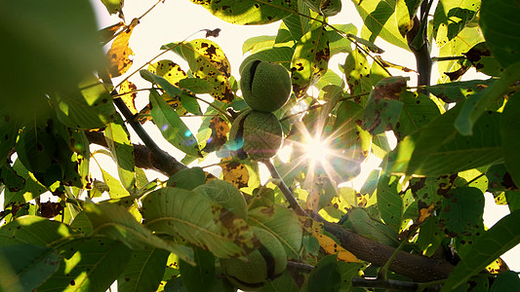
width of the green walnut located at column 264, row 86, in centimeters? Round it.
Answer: Roughly 5 centimeters.
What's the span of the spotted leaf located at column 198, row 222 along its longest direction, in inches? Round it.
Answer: My estimate is 3 inches.
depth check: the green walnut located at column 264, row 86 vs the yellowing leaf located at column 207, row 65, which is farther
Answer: The yellowing leaf lies farther out.
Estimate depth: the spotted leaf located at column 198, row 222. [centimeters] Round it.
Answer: That's 47 centimeters.
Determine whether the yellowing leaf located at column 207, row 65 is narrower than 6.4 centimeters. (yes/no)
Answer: yes
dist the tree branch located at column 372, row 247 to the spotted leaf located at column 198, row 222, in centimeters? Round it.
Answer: It's about 24 centimeters.
